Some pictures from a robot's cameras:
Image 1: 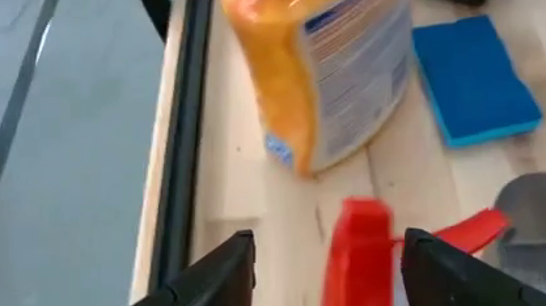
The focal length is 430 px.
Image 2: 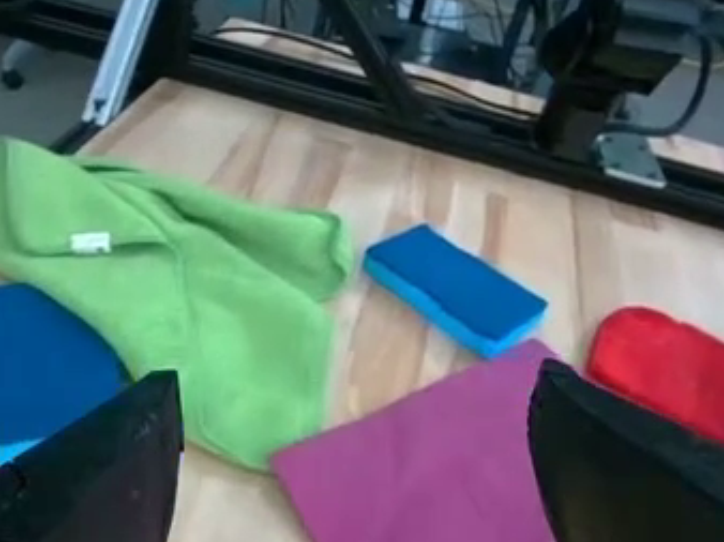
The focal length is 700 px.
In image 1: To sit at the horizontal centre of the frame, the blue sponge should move left.
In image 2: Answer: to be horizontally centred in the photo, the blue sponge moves left.
